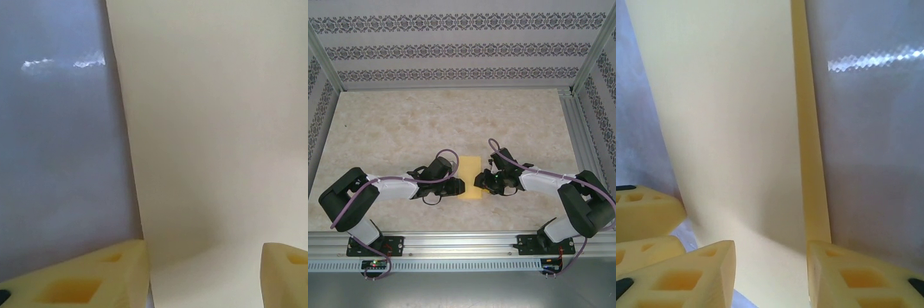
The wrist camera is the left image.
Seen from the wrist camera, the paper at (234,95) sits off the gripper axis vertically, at 34 millimeters up.
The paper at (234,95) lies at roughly 111 millimeters from the camera.
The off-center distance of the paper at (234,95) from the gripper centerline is 9 millimeters right.
